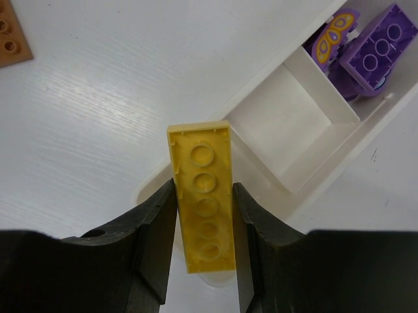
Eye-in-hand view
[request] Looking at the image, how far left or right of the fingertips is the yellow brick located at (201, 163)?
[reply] The TCP must translate sideways to align with the yellow brick located at (201, 163), by 0.1 cm left.
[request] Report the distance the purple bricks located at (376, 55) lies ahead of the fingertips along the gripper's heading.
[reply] The remaining forward travel before the fingers are even with the purple bricks located at (376, 55) is 10.4 cm.
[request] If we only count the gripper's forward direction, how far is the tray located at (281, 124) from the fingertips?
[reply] In the pointing direction, the distance still to close between the jaws and the tray located at (281, 124) is 9.7 cm.
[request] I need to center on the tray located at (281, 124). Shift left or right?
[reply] The side of the gripper that the tray located at (281, 124) is on is the right.
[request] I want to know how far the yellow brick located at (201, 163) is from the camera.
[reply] The yellow brick located at (201, 163) has a depth from the camera of 13.1 cm.
